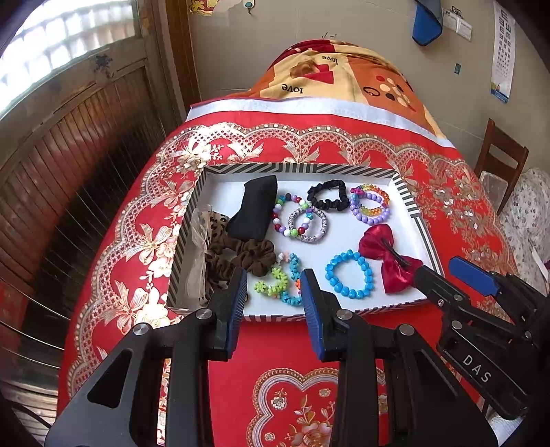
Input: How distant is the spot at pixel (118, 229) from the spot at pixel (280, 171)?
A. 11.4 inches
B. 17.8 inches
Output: A
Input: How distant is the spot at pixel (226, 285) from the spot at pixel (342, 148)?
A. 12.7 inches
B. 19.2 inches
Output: A
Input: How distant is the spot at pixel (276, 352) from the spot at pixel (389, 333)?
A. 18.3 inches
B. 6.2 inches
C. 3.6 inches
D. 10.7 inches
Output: B
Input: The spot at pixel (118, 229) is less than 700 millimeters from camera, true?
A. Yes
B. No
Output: A
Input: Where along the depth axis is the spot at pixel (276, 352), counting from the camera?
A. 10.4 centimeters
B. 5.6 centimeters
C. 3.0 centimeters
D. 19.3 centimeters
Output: D
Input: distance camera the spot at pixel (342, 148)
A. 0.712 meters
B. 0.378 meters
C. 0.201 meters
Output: B
